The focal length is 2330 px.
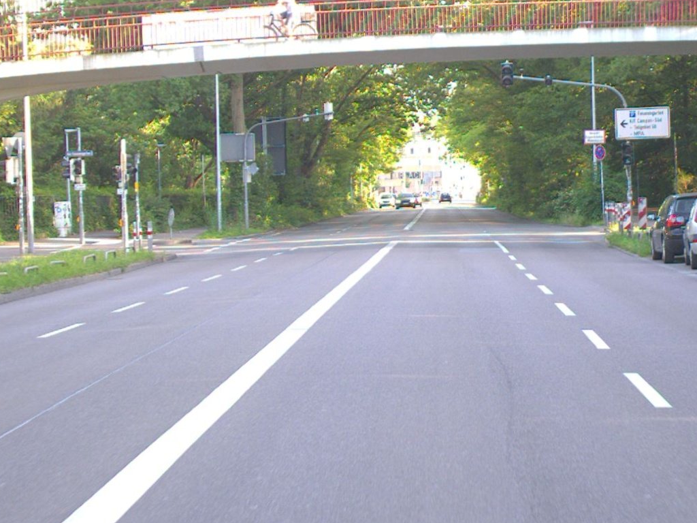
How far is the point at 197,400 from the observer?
55.1 ft

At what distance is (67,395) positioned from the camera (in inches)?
699

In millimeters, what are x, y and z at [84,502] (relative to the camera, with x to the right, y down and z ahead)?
(-1282, 1161, 11420)

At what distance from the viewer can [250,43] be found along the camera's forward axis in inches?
2498

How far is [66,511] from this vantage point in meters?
11.2

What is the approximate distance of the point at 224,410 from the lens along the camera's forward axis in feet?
52.6

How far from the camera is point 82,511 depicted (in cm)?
1115

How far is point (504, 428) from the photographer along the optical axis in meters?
14.9

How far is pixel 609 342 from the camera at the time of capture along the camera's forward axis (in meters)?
23.0

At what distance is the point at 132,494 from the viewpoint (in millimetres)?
11663

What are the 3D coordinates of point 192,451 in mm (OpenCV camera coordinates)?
(-902, 1090, 13575)
